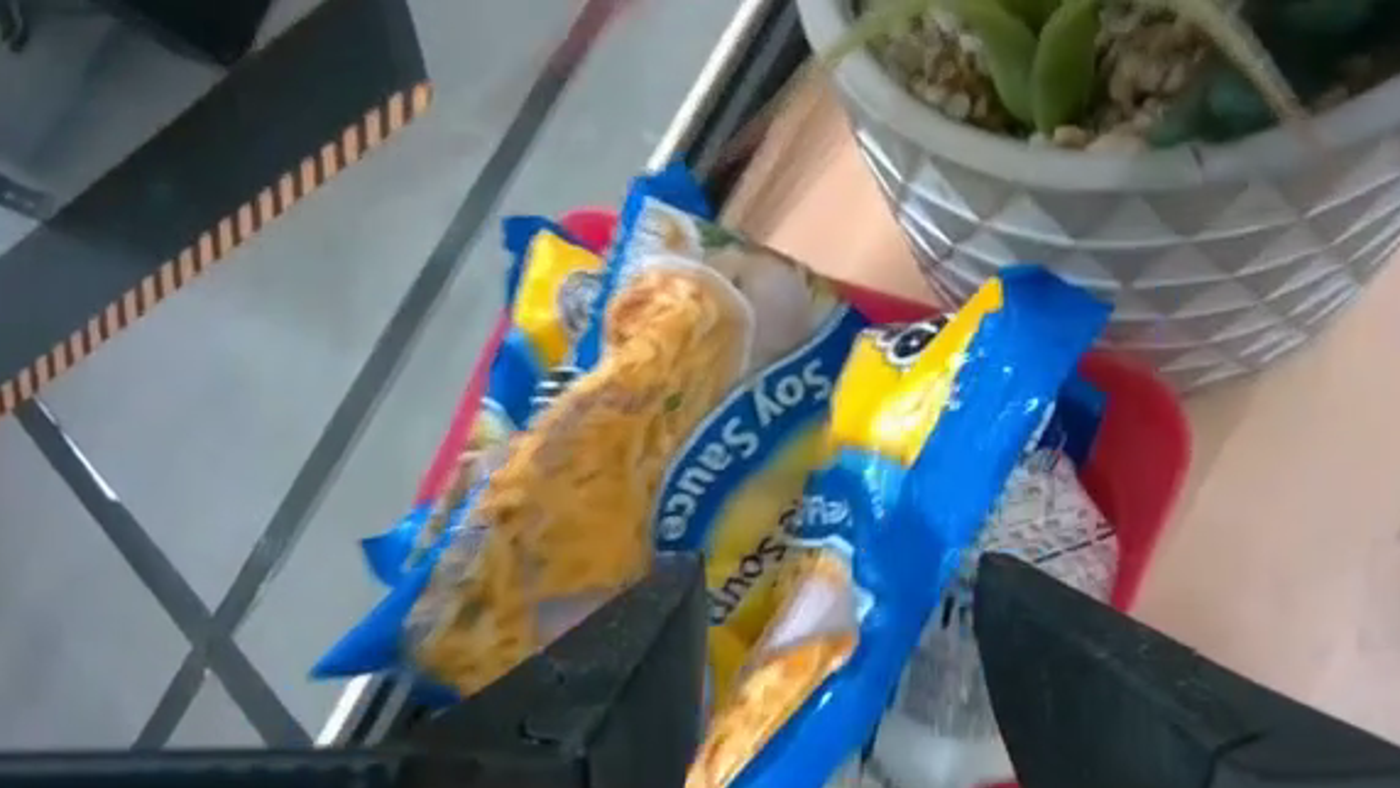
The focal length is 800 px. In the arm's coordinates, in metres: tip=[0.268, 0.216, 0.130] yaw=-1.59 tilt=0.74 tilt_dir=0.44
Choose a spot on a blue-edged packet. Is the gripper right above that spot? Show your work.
Blue-edged packet: at (950, 380)
Going straight down, the gripper lands at: (887, 604)
Offset right in the picture ≈ 0.013 m
Offset up in the picture ≈ 0.037 m
Picture right, in the arm's axes = (cos(yaw), sin(yaw)) = (cos(-1.59), sin(-1.59)) = (-0.019, -1.000)
Picture up, in the arm's axes = (-sin(yaw), cos(yaw)) = (1.000, -0.019)
Move = offset right × picture right + offset up × picture up = 0.013 × (-0.019, -1.000) + 0.037 × (1.000, -0.019) = (0.037, -0.014) m
Target = tip + move = (0.268, 0.216) + (0.037, -0.014) = (0.305, 0.202) m
Length of the move = √(0.037² + (-0.014)²) = 0.040 m
Lined up (within 0.02 m)? 0.040 ≥ 0.02, so no
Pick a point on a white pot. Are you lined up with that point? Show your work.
White pot: at (1229, 236)
Going straight down, the gripper lands at: (887, 604)
Offset right in the picture ≈ 0.059 m
Offset up in the picture ≈ 0.056 m
Picture right, in the arm's axes = (cos(yaw), sin(yaw)) = (cos(-1.59), sin(-1.59)) = (-0.019, -1.000)
Picture up, in the arm's axes = (-sin(yaw), cos(yaw)) = (1.000, -0.019)
Move = offset right × picture right + offset up × picture up = 0.059 × (-0.019, -1.000) + 0.056 × (1.000, -0.019) = (0.055, -0.060) m
Target = tip + move = (0.268, 0.216) + (0.055, -0.060) = (0.323, 0.156) m
Length of the move = √(0.055² + (-0.060)²) = 0.081 m
Lined up (within 0.02 m)? 0.081 ≥ 0.02, so no
